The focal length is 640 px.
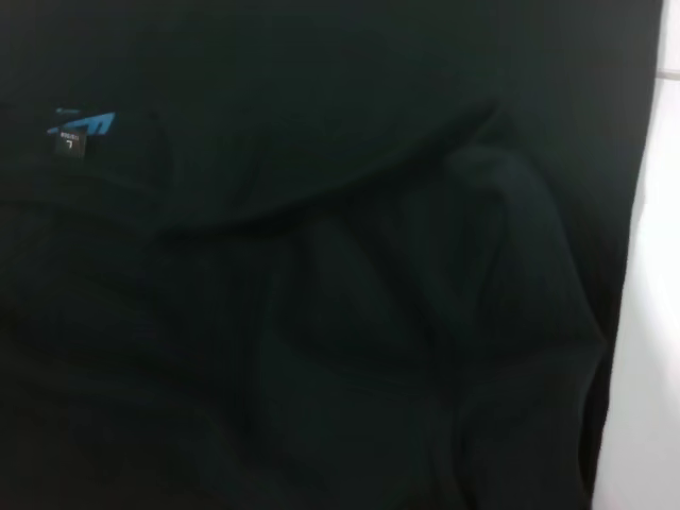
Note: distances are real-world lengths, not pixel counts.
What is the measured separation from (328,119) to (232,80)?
0.226 feet

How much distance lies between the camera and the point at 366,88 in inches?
13.10

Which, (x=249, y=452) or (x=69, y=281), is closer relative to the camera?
(x=249, y=452)

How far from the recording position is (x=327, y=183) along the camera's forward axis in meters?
0.305

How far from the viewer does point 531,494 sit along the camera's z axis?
0.216 metres

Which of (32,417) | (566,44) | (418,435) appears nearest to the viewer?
(418,435)

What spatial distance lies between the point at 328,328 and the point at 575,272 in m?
0.100

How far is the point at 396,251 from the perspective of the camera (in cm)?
27.7

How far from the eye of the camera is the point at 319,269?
280 millimetres

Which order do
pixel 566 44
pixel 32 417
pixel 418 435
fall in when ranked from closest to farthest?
pixel 418 435 → pixel 32 417 → pixel 566 44

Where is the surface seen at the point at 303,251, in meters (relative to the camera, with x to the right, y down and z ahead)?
(-0.019, -0.002, 0.287)

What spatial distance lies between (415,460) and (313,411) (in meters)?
0.043

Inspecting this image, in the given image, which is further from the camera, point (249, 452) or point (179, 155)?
point (179, 155)

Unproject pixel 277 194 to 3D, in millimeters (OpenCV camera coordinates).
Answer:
(-33, -30, 308)

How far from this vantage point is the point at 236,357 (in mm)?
266

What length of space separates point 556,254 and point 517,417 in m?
0.069

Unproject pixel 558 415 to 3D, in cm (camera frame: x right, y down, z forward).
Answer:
(7.4, 5.6, 22.7)

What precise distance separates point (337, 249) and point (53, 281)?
0.138 metres

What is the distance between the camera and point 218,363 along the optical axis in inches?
10.48

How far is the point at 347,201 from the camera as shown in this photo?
0.973 feet

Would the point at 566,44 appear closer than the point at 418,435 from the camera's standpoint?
No

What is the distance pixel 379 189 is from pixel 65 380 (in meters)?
0.161

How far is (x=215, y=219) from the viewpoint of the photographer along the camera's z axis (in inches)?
12.12
